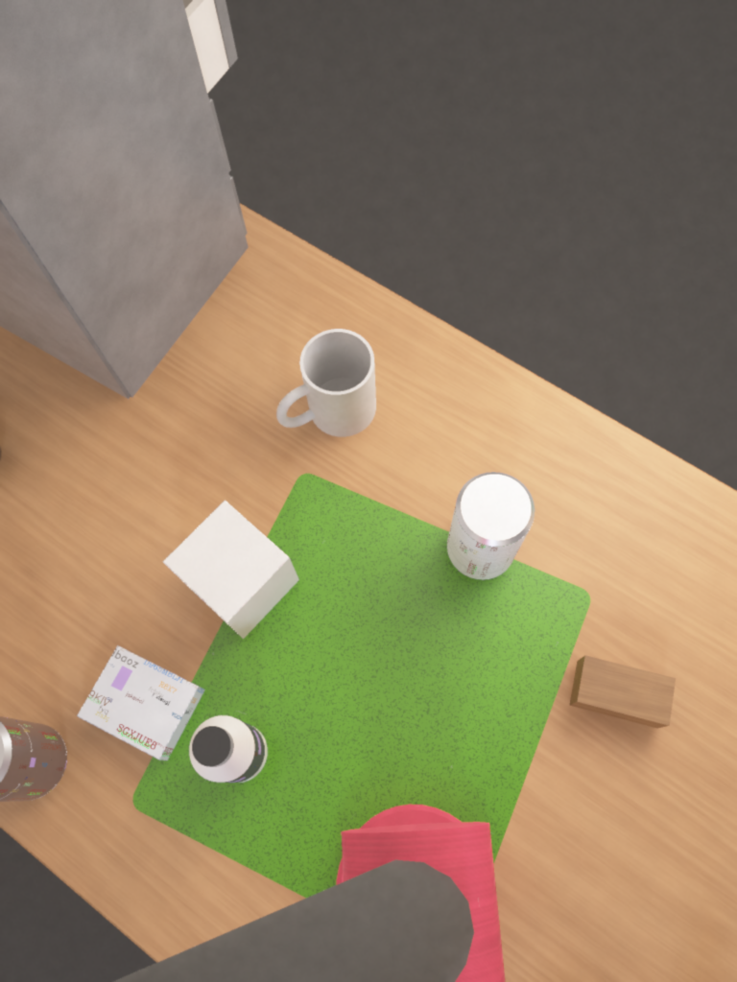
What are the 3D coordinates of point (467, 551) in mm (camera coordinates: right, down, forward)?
(87, 53, 710)

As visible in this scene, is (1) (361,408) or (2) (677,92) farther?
(2) (677,92)

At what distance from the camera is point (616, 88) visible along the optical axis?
5.901 ft

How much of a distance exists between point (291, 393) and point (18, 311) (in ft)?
0.931

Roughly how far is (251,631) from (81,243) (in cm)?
37.4

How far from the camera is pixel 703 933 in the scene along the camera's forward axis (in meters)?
0.672

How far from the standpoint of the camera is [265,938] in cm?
25.8

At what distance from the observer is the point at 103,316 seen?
743mm

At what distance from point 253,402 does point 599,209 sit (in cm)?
114.1

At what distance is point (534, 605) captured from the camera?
30.31 inches

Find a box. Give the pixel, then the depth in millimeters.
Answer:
[233, 569], 706 millimeters

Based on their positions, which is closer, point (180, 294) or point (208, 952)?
point (208, 952)

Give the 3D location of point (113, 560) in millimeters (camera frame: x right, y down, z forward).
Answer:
(-250, 68, 797)

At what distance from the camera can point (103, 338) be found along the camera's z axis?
2.489 feet

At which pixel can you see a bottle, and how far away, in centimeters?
[227, 750], 61.7 centimeters

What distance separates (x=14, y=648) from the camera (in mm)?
770

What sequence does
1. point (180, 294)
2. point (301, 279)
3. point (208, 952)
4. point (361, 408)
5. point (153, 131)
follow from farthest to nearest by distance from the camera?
point (301, 279) → point (180, 294) → point (361, 408) → point (153, 131) → point (208, 952)

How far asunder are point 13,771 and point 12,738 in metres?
0.025

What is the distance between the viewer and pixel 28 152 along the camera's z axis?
1.872 feet
